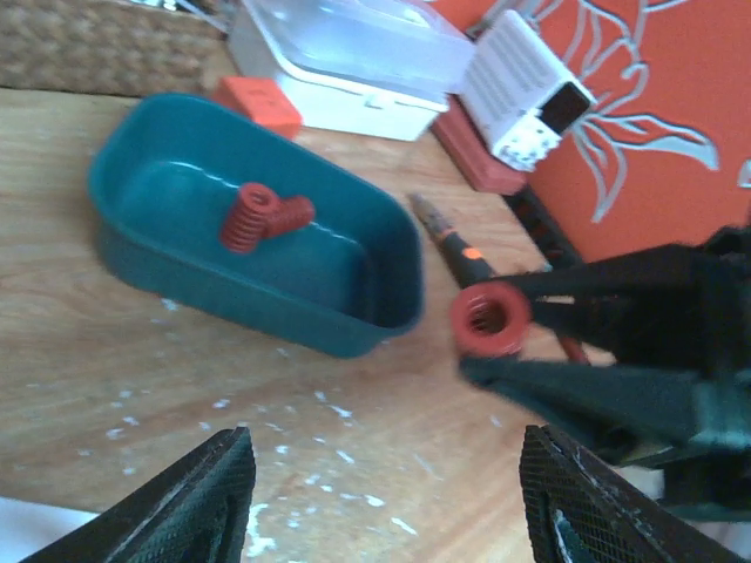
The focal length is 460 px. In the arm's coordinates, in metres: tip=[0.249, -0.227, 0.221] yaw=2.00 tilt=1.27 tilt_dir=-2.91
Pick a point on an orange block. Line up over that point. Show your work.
Orange block: pixel (256, 99)
Going straight down, the gripper lands: below the image
Gap right in the image ≈ -0.055 m
Gap up in the image ≈ 0.363 m
Image right, in the arm's axes = (cos(yaw), sin(yaw)) = (cos(2.00), sin(2.00)) = (-0.416, 0.909)
Image up, in the arm's axes = (-sin(yaw), cos(yaw)) = (-0.909, -0.416)
Move = gap right * image right + gap up * image up = -0.055 * (-0.416, 0.909) + 0.363 * (-0.909, -0.416) = (-0.307, -0.201) m
Target = tip + move = (0.249, -0.227) + (-0.307, -0.201) = (-0.058, -0.428) m
Distance to move = sqrt((-0.307)^2 + (-0.201)^2) = 0.367 m
Already lined up (within 0.02 m)? 0.367 >= 0.02, so no
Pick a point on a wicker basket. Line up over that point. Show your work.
Wicker basket: pixel (119, 47)
Going straight down, the gripper lands: below the image
Gap right in the image ≈ -0.161 m
Gap up in the image ≈ 0.339 m
Image right, in the arm's axes = (cos(yaw), sin(yaw)) = (cos(2.00), sin(2.00)) = (-0.416, 0.909)
Image up, in the arm's axes = (-sin(yaw), cos(yaw)) = (-0.909, -0.416)
Move = gap right * image right + gap up * image up = -0.161 * (-0.416, 0.909) + 0.339 * (-0.909, -0.416) = (-0.241, -0.287) m
Target = tip + move = (0.249, -0.227) + (-0.241, -0.287) = (0.008, -0.514) m
Distance to move = sqrt((-0.241)^2 + (-0.287)^2) = 0.375 m
Already lined up (within 0.02 m)? 0.375 >= 0.02, so no
